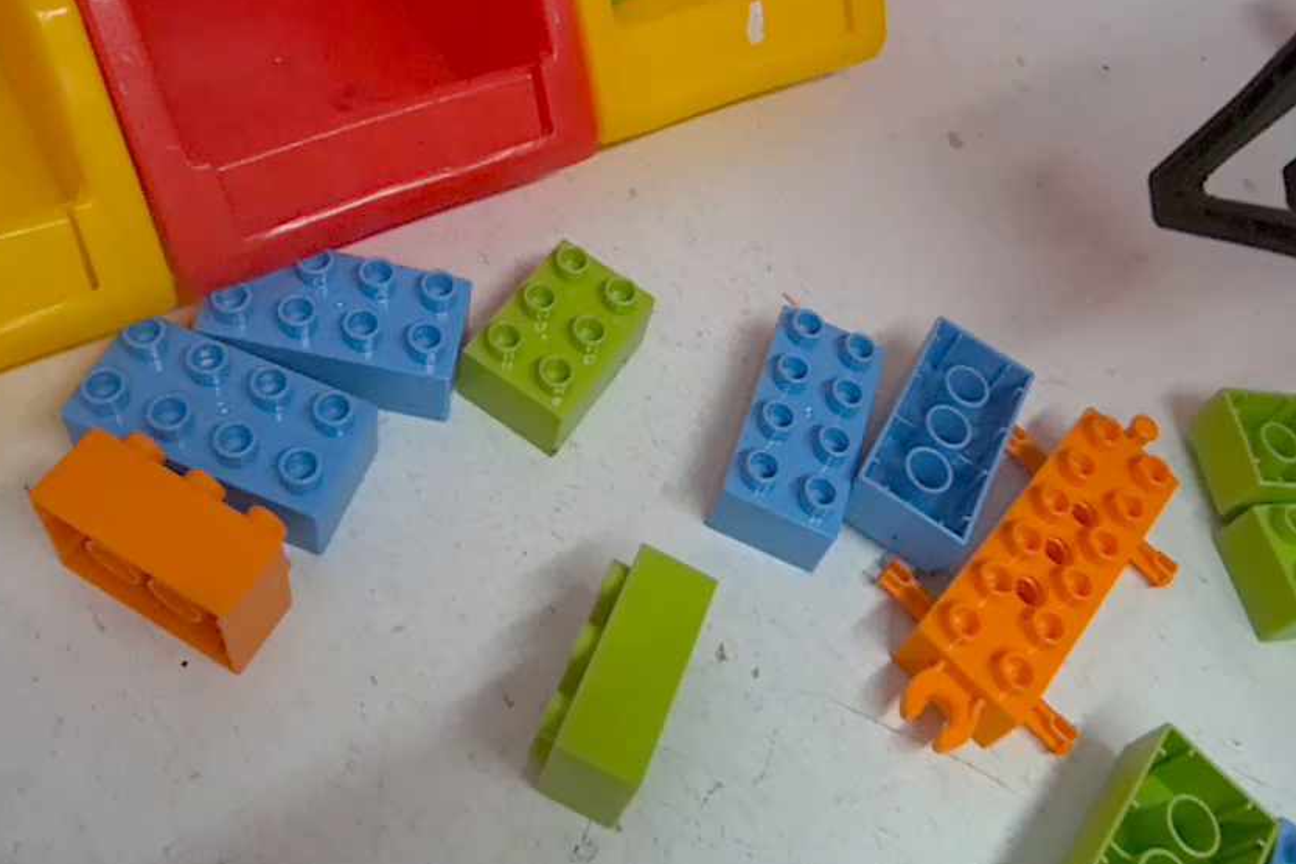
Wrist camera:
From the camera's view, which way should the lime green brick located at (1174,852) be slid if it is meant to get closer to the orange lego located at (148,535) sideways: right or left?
left
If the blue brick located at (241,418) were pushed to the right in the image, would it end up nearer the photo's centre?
yes
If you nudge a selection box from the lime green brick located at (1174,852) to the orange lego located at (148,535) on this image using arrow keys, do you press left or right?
left
